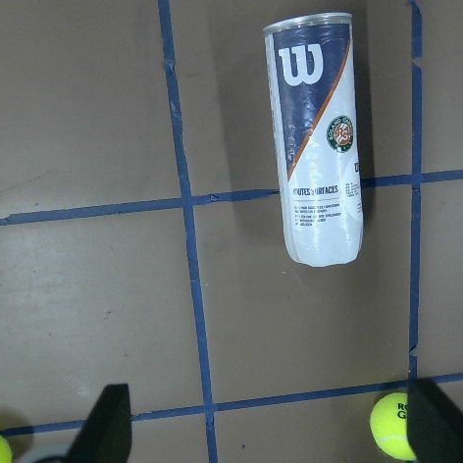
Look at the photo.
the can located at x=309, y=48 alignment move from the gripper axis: 0.05 meters to the right, then 0.18 meters up
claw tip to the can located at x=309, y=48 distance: 0.29 meters
